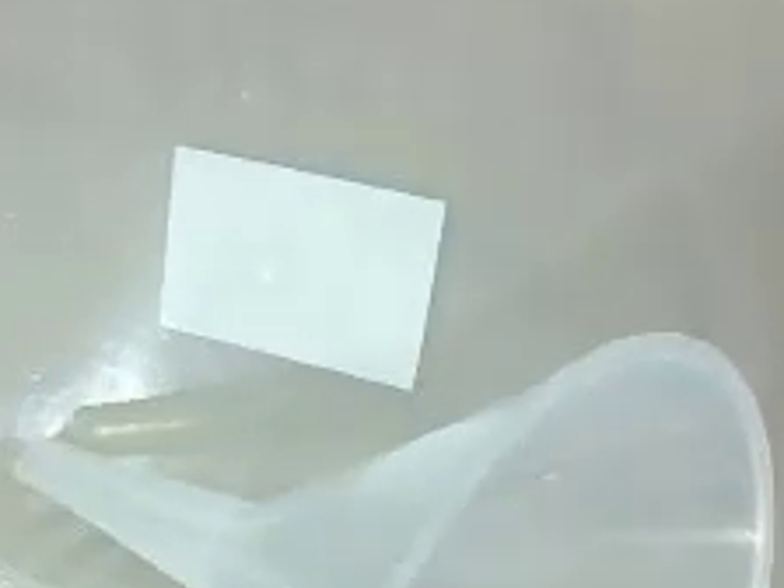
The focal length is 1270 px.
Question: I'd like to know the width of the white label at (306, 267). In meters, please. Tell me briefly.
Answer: The real-world width of the white label at (306, 267) is close to 0.035 m.

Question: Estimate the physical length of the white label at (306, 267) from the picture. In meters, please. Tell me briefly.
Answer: The object referred to as the white label at (306, 267) is roughly 0.050 m long.

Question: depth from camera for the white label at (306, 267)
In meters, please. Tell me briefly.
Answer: The white label at (306, 267) is at a depth of 0.225 m.

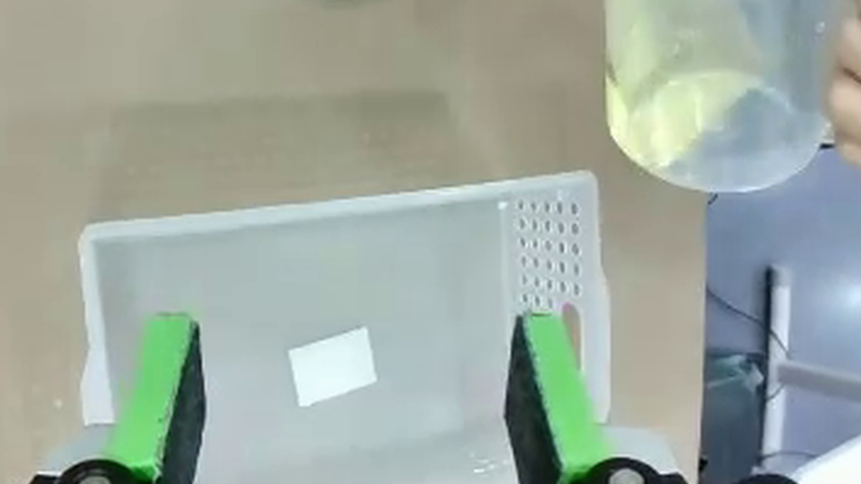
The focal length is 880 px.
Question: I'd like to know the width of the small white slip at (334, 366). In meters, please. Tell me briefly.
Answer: The real-world width of the small white slip at (334, 366) is close to 0.050 m.

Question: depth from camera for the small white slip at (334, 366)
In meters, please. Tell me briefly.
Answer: The small white slip at (334, 366) is at a depth of 0.503 m.

